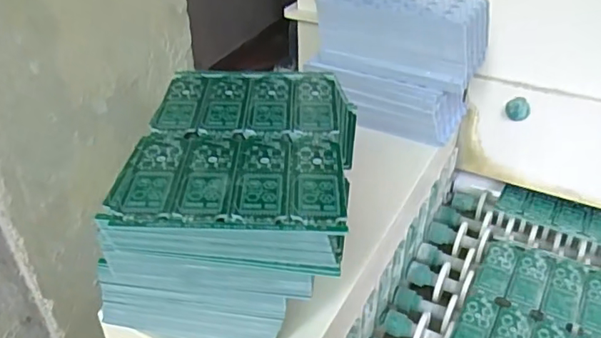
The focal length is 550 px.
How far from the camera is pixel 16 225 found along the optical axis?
585mm

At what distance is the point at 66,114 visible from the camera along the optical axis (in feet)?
2.003

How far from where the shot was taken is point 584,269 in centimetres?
53.9

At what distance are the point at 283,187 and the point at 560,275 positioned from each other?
1.197ft

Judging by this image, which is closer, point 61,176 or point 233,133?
point 233,133

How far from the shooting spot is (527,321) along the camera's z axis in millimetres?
488

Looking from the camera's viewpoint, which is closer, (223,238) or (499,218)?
(223,238)

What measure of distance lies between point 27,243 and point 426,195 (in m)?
0.445

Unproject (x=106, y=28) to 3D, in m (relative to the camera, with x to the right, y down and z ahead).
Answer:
(-0.224, -0.162, 0.627)

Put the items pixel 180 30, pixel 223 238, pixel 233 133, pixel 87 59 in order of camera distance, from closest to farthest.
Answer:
pixel 223 238, pixel 233 133, pixel 87 59, pixel 180 30

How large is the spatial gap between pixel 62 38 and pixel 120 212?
376 mm

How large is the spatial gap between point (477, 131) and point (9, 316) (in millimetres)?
591

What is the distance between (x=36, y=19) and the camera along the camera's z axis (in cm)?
53.6

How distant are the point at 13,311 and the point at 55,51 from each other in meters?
0.316

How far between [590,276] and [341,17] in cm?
34.6

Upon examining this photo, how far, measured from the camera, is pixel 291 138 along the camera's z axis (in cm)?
33.1

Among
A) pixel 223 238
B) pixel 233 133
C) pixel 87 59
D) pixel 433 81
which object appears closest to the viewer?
pixel 223 238

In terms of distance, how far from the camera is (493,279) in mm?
529

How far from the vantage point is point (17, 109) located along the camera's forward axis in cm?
54.7

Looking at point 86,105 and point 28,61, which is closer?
point 28,61

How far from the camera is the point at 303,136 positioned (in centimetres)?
33.3

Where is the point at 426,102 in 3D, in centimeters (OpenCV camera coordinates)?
(12.0, -6.3, 53.2)

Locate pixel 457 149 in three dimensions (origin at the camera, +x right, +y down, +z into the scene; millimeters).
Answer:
(182, -22, 641)
